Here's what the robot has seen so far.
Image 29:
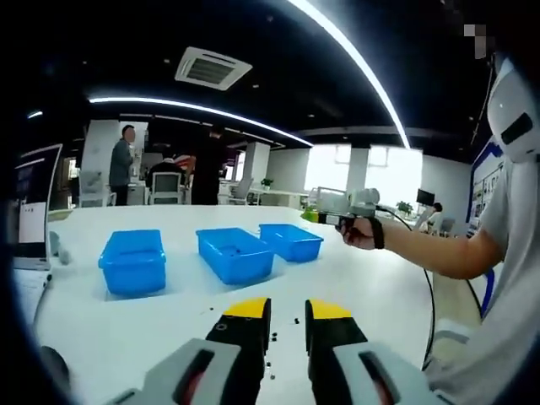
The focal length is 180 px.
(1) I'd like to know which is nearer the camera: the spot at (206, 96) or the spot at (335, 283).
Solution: Closer: the spot at (335, 283)
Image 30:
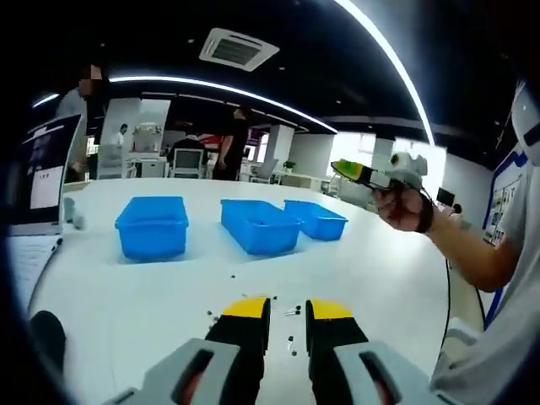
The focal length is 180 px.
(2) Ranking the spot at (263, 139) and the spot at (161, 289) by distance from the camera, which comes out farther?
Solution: The spot at (263, 139), it's more distant.
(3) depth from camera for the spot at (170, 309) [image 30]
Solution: 0.14 metres from the camera.
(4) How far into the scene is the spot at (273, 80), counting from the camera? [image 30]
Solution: It's roughly 2.60 metres from the lens.
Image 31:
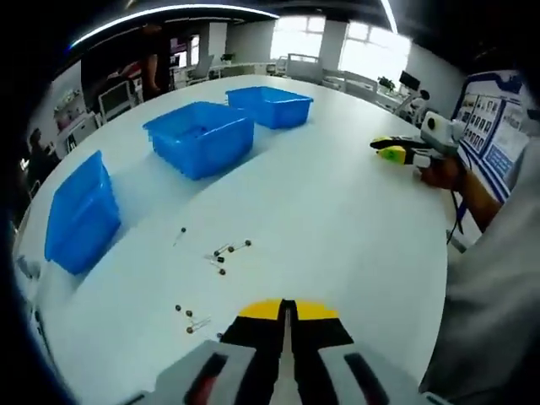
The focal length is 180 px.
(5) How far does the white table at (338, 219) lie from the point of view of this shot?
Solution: It's 0.18 metres away.
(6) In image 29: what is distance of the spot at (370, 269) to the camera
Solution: 0.43 metres.
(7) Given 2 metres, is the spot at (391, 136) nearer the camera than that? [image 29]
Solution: nope
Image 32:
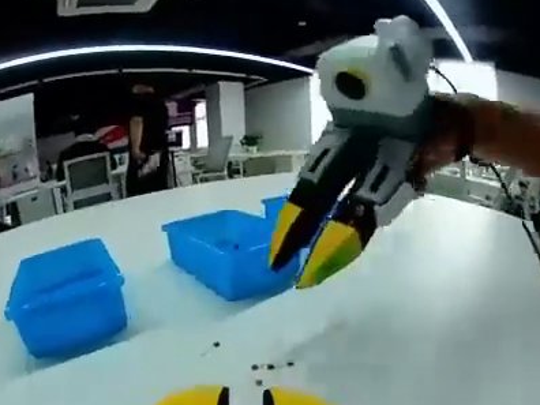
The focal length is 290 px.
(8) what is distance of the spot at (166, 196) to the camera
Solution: Its depth is about 0.94 metres.
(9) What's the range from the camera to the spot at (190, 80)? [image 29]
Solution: The spot at (190, 80) sits about 1.78 metres away.
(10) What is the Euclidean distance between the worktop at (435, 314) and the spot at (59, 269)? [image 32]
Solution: I'd say 0.47 metres.
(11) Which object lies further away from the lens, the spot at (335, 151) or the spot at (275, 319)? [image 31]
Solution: The spot at (335, 151), by depth.
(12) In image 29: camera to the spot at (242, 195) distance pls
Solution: The depth is 2.63 metres.
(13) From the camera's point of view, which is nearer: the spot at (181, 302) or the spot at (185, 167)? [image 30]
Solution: The spot at (181, 302) is the nearer one.
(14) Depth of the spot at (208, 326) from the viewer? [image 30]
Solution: It's roughly 0.14 metres from the lens.
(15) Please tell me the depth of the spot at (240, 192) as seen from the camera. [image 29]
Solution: It's 2.69 metres away.
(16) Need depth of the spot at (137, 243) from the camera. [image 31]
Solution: Roughly 0.13 metres.
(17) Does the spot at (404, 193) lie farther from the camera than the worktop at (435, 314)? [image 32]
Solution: nope
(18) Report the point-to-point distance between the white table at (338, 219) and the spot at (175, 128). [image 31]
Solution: 0.31 metres
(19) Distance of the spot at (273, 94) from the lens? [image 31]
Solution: About 0.36 metres.
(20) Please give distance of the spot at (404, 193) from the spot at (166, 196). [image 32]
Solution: ~0.88 metres
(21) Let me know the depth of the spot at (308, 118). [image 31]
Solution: Close to 0.36 metres.
